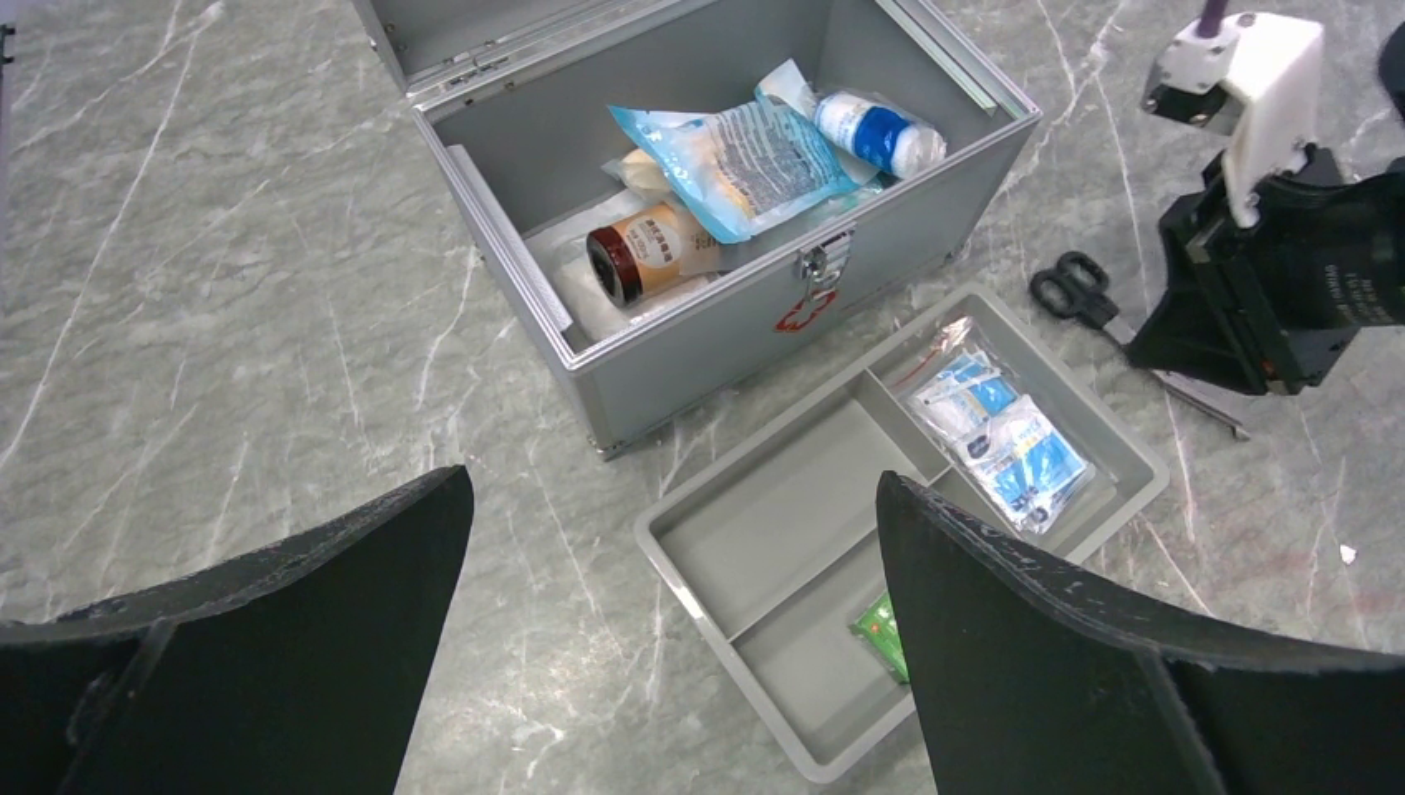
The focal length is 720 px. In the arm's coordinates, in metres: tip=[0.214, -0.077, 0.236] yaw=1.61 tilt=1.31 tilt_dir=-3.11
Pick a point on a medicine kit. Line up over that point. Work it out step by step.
Medicine kit: pixel (514, 70)
Where the gripper would land: (677, 625)
Gap right in the picture ≈ -0.084 m
Gap up in the picture ≈ 0.239 m
Picture right, in the arm's axes = (cos(yaw), sin(yaw)) = (cos(1.61), sin(1.61)) = (-0.039, 0.999)
Picture up, in the arm's axes = (-sin(yaw), cos(yaw)) = (-0.999, -0.039)
Move = gap right × picture right + gap up × picture up = -0.084 × (-0.039, 0.999) + 0.239 × (-0.999, -0.039) = (-0.235, -0.093) m
Goal = tip + move = (0.214, -0.077) + (-0.235, -0.093) = (-0.021, -0.170) m
Length of the move = √((-0.235)² + (-0.093)²) = 0.253 m
Already lined up (within 0.02 m)? 0.253 ≥ 0.02, so no
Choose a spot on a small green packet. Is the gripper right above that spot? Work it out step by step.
Small green packet: pixel (875, 628)
Where the gripper would land: (677, 625)
Gap right in the picture ≈ 0.095 m
Gap up in the picture ≈ -0.003 m
Picture right, in the arm's axes = (cos(yaw), sin(yaw)) = (cos(1.61), sin(1.61)) = (-0.039, 0.999)
Picture up, in the arm's axes = (-sin(yaw), cos(yaw)) = (-0.999, -0.039)
Move = gap right × picture right + gap up × picture up = 0.095 × (-0.039, 0.999) + (-0.003) × (-0.999, -0.039) = (-0.001, 0.095) m
Goal = tip + move = (0.214, -0.077) + (-0.001, 0.095) = (0.213, 0.018) m
Length of the move = √((-0.001)² + 0.095²) = 0.095 m
Lined up (within 0.02 m)? 0.095 ≥ 0.02, so no
